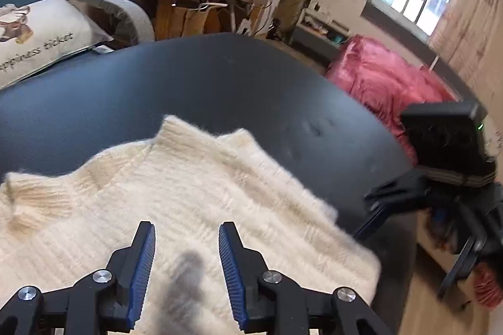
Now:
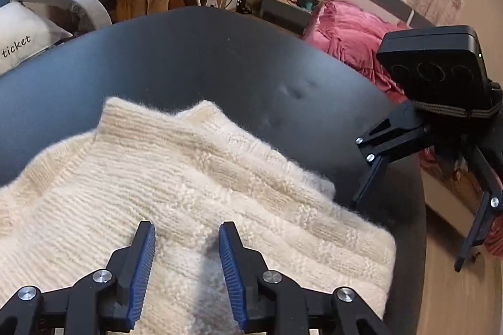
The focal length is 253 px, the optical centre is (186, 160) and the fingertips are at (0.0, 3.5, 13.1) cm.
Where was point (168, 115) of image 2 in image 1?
[218, 139]
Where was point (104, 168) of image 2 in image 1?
[161, 172]
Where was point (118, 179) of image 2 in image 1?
[174, 182]
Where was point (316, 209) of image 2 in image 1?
[319, 229]
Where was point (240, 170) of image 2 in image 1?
[268, 190]
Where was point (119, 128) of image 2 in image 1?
[175, 142]
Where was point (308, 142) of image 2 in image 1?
[322, 176]
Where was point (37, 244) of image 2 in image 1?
[104, 227]
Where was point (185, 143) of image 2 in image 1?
[228, 163]
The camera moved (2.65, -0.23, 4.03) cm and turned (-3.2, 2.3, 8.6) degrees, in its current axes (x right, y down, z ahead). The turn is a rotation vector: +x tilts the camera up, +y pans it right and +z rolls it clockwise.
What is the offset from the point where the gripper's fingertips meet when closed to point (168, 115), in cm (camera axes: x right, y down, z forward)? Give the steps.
In image 1: (218, 139)
Lens distortion: small
Without the rotation = (218, 139) rotated by (3.2, -2.3, -8.6) degrees = (203, 121)
Disparity in x = 203 - 168 = 35 px
Pixels from centre = 203 - 186 = 17 px
Depth = (focal length * move right - pixels from centre * move ahead) / disparity = (253 * 2.65 - 17 * 4.03) / 35 = (670.45 - 68.51) / 35 = 601.94 / 35 = 17.2 cm
Right of the camera = (x - centre x) * depth / focal length = (168 - 186) * 17.2 / 253 = -1.2 cm
Down from the camera = (y - centre y) * depth / focal length = (115 - 160) * 17.2 / 253 = -3.1 cm
From the fingertips = (right, down, depth) - fingertips = (-1.2, -3.1, 17.2) - (0.0, 3.5, 13.1) = (-1.2, -6.6, 4.1) cm
Between the fingers? no
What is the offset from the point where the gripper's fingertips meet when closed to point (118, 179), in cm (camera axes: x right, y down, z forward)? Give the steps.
In image 1: (174, 182)
Lens distortion: small
Without the rotation = (174, 182) rotated by (3.2, -2.3, -8.6) degrees = (166, 170)
Disparity in x = 166 - 118 = 48 px
Pixels from centre = 166 - 186 = -20 px
Depth = (focal length * move right - pixels from centre * move ahead) / disparity = (253 * 2.65 - (-20) * 4.03) / 48 = (670.45 - (-80.6)) / 48 = 751.05 / 48 = 15.6 cm
Right of the camera = (x - centre x) * depth / focal length = (118 - 186) * 15.6 / 253 = -4.2 cm
Down from the camera = (y - centre y) * depth / focal length = (179 - 160) * 15.6 / 253 = 1.2 cm
From the fingertips = (right, down, depth) - fingertips = (-4.2, 1.2, 15.6) - (0.0, 3.5, 13.1) = (-4.2, -2.3, 2.5) cm
Between the fingers? no
